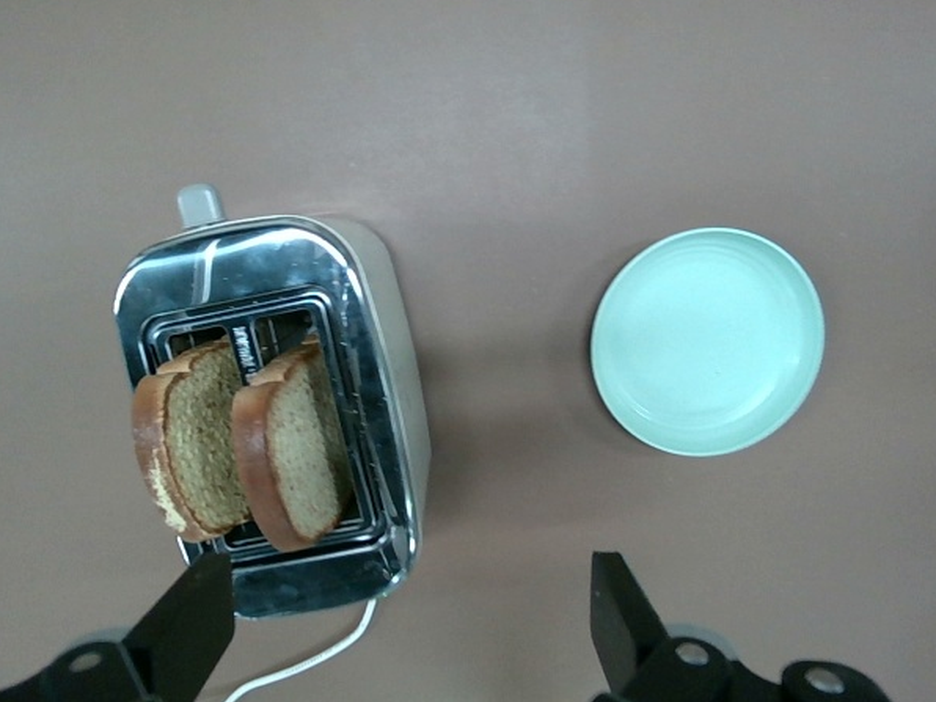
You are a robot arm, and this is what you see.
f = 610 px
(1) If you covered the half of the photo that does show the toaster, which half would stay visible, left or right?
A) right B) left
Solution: A) right
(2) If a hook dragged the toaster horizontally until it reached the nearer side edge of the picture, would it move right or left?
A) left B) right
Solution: A) left
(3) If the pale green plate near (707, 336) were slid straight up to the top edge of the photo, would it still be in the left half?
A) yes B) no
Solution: B) no
